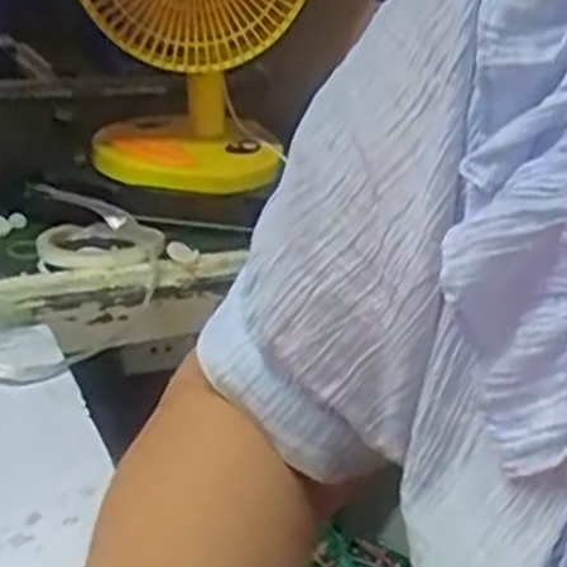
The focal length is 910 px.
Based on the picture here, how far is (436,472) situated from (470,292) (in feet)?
0.28

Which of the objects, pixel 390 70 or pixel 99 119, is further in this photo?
pixel 99 119

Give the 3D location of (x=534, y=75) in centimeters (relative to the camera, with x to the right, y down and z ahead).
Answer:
(7.2, -5.9, 26.1)

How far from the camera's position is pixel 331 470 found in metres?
0.36

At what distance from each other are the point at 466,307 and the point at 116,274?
468mm

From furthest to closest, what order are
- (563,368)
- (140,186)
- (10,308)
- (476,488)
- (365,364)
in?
(140,186)
(10,308)
(365,364)
(476,488)
(563,368)

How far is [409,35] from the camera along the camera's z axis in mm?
306

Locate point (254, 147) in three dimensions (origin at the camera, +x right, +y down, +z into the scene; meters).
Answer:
(-0.030, -0.141, 0.954)

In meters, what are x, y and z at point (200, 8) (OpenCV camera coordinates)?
(-0.076, -0.252, 0.847)

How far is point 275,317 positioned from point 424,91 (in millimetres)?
96

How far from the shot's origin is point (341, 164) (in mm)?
325

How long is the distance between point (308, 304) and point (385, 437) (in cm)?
6.0

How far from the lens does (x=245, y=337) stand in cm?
35.9

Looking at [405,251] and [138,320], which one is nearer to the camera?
[405,251]

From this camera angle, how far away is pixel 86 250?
731 mm

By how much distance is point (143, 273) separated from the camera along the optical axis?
693 millimetres

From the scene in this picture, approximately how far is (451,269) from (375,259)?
0.06m

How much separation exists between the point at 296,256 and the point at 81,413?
270 millimetres

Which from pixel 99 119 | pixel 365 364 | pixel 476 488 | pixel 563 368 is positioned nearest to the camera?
pixel 563 368

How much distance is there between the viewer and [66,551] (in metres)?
0.45

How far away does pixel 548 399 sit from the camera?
259 mm

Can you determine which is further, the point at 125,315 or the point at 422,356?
the point at 125,315

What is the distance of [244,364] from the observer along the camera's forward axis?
0.36 m
